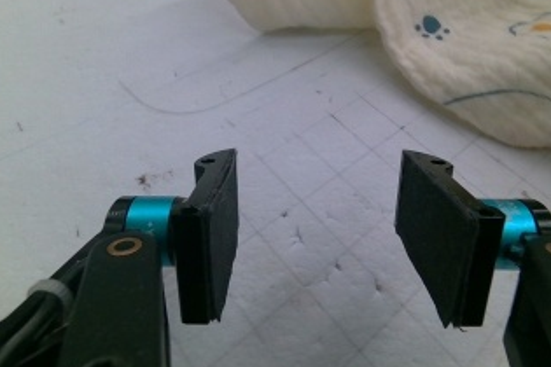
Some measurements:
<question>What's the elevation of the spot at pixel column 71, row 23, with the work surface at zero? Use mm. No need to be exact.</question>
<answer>0</answer>
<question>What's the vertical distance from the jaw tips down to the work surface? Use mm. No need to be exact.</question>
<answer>23</answer>
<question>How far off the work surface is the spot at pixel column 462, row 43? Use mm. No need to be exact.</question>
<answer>19</answer>
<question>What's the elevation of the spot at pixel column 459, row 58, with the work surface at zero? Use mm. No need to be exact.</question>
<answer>18</answer>
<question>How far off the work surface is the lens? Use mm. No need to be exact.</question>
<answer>115</answer>
